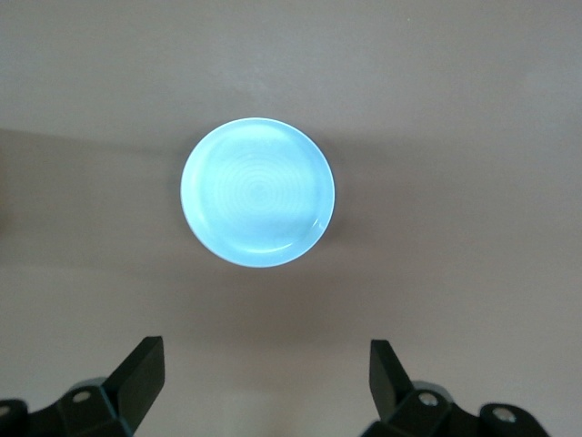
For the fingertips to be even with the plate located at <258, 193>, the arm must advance 11 inches.
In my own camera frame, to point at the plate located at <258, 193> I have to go up.
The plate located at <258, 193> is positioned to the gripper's left.
